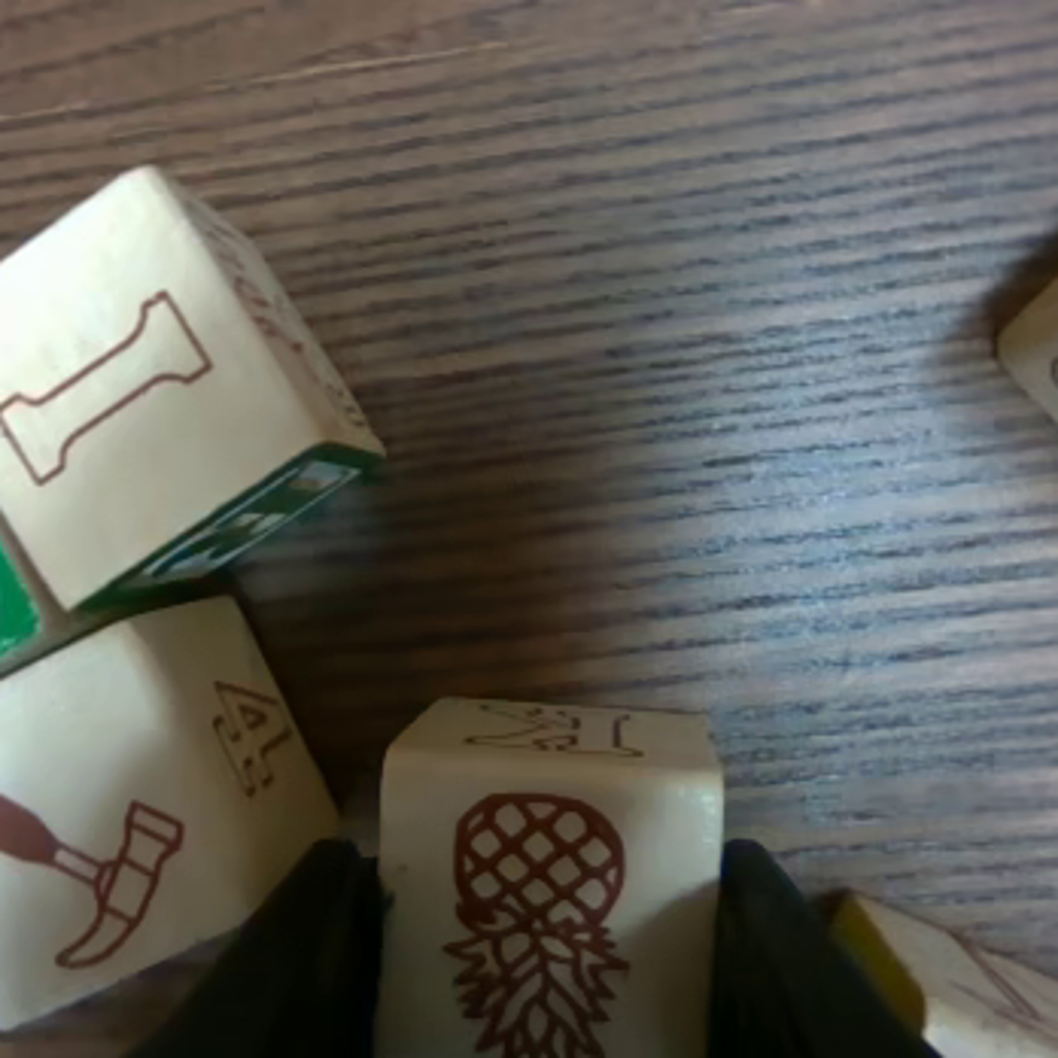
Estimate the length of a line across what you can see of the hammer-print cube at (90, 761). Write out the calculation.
Physical size ≈ 3.0 cm
Endpoints: (43, 660), (179, 949)
Apparent size = sqrt((179 - 43)^2 + (949 - 660)^2) = 319 px
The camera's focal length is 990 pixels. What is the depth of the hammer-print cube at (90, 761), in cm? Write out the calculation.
Depth = focal length * physical size / apparent size = 990 * 3.0 / 319 = 9.3 cm
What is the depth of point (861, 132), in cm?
11.2
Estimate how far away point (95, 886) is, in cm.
9.1
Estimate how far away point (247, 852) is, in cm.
9.3
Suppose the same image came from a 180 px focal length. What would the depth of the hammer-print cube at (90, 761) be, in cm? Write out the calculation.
Depth = focal length * physical size / apparent size = 180 * 3.0 / 319 = 1.7 cm
